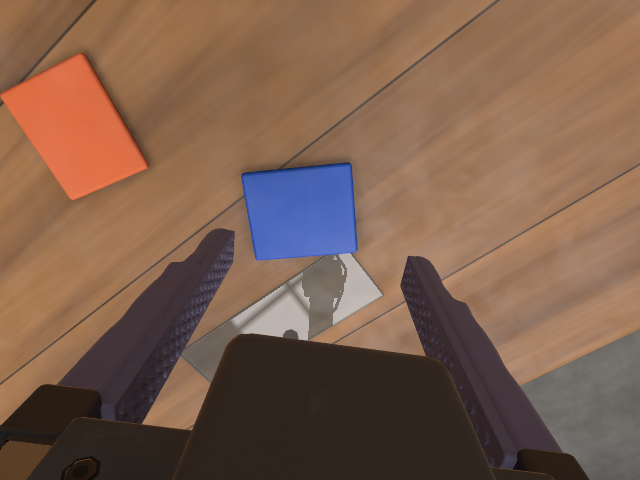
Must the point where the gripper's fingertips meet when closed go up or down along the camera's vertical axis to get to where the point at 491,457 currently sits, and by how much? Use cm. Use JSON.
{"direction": "down", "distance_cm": 3.9}

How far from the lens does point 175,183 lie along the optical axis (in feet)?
0.752

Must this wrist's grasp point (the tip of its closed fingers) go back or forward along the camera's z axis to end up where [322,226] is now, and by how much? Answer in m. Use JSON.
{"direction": "forward", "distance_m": 0.062}

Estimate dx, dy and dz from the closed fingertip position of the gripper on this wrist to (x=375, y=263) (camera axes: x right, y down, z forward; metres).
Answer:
(0.039, 0.008, 0.079)

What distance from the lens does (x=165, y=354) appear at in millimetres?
96

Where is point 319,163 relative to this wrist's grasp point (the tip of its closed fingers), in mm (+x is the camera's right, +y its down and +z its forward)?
(0, -57, 54)

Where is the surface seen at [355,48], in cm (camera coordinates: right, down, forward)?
(2.0, -10.7, 19.7)

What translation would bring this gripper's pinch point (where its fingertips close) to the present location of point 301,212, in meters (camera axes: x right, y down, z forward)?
(-0.012, -0.027, 0.060)

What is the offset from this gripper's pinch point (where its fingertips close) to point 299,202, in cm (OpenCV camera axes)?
(-1.3, -3.3, 5.7)

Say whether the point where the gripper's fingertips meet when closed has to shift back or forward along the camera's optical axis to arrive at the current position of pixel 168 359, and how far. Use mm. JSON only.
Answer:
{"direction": "back", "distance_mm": 71}

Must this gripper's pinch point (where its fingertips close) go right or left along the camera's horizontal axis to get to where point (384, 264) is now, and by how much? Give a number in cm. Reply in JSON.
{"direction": "right", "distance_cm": 4.5}

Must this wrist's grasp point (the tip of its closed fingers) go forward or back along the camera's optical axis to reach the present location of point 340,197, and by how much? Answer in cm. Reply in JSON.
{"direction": "forward", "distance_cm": 5.6}

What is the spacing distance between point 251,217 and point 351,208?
6.5cm

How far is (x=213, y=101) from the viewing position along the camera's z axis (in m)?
0.210

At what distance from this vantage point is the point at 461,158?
0.219 meters

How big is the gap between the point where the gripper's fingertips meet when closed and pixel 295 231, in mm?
67

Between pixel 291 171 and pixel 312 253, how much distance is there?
56 millimetres

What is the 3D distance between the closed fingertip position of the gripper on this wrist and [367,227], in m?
0.078

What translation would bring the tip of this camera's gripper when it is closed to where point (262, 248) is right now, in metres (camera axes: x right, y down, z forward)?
(-0.038, -0.003, 0.069)

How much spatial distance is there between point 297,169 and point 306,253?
56 mm
